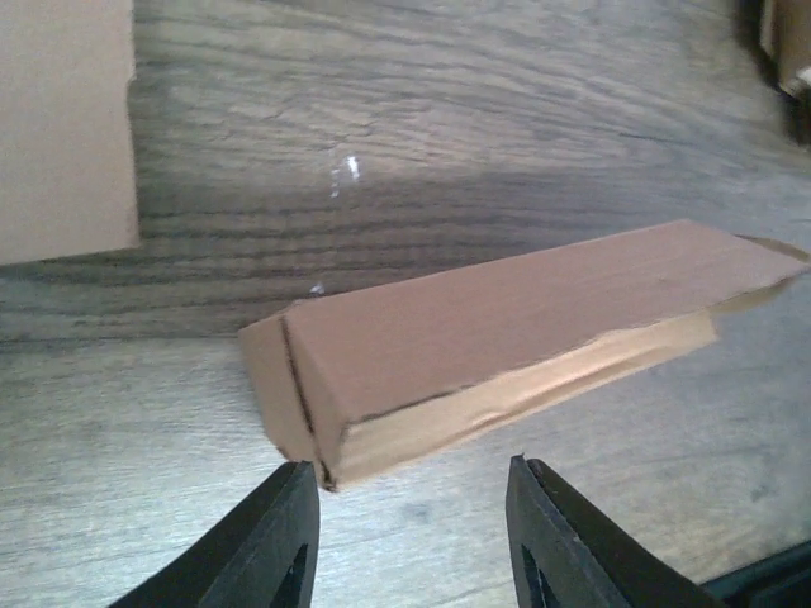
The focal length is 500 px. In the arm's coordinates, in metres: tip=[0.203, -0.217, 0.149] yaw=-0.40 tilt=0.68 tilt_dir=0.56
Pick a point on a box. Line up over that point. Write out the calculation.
Box: pixel (507, 329)
Going straight down, the gripper lands at: (363, 461)
Gap right in the image ≈ 0.036 m
Gap up in the image ≈ 0.033 m
Image right, in the arm's axes = (cos(yaw), sin(yaw)) = (cos(-0.40), sin(-0.40)) = (0.921, -0.389)
Image up, in the arm's axes = (-sin(yaw), cos(yaw)) = (0.389, 0.921)
Move = gap right · image right + gap up · image up = 0.036 · (0.921, -0.389) + 0.033 · (0.389, 0.921) = (0.046, 0.016) m
Target = tip + move = (0.203, -0.217) + (0.046, 0.016) = (0.249, -0.201) m
Distance to move = √(0.046² + 0.016²) = 0.049 m
Already lined up (within 0.02 m)? 0.049 ≥ 0.02, so no
